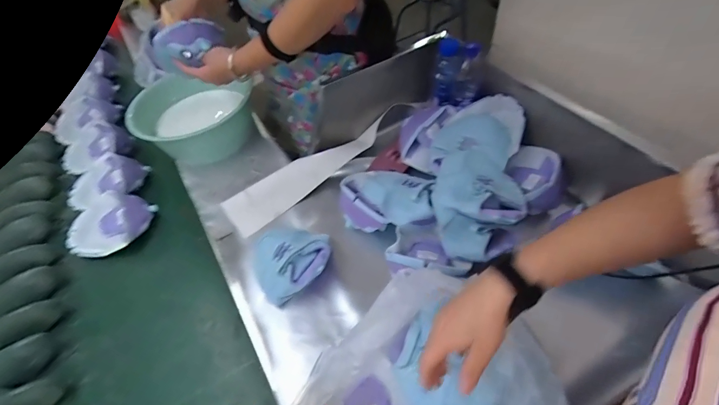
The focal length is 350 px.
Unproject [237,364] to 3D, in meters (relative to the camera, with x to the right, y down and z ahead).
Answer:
(-0.211, 0.279, 0.602)

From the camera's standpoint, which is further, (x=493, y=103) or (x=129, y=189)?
(x=129, y=189)

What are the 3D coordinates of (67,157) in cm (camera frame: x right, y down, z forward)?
(-81.3, -12.6, 97.1)

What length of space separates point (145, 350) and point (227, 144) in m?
0.479

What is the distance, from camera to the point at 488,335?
340mm

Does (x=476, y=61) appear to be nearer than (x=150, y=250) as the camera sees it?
Yes

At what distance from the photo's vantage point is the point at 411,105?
2.799 feet

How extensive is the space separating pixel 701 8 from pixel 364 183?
55.1 cm

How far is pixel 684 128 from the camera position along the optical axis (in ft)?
1.678

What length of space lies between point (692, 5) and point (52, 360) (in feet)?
3.788

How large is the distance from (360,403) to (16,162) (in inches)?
43.06

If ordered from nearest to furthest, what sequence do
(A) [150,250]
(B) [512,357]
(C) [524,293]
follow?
(C) [524,293]
(B) [512,357]
(A) [150,250]

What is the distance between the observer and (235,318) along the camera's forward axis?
652 millimetres

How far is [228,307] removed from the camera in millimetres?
670

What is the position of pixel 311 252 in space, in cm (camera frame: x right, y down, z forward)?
(-8.7, 8.9, 62.6)

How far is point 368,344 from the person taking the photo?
1.507 ft

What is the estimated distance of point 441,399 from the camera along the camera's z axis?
17.32 inches

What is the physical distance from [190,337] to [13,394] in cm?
26.1

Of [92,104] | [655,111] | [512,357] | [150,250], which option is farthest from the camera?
[92,104]

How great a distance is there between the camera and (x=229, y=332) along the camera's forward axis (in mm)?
640

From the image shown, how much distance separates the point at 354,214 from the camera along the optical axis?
2.188 feet

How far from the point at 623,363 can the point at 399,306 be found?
34.2 centimetres

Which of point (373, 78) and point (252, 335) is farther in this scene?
point (373, 78)
